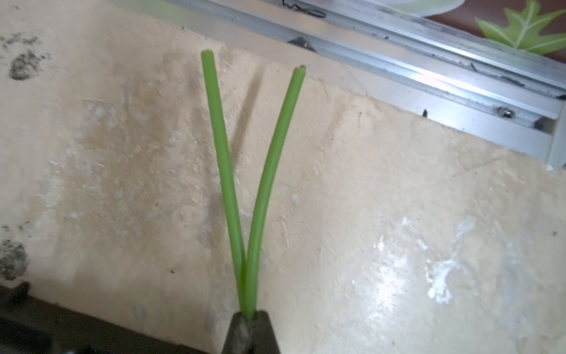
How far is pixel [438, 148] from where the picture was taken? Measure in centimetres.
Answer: Around 13.9 cm.
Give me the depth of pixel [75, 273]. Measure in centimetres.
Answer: Around 12.1 cm.
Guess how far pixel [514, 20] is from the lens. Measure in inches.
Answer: Around 6.9 in.
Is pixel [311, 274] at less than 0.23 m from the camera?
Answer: Yes.
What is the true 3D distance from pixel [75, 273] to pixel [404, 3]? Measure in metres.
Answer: Around 0.245 m.
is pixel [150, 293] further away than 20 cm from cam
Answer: No.
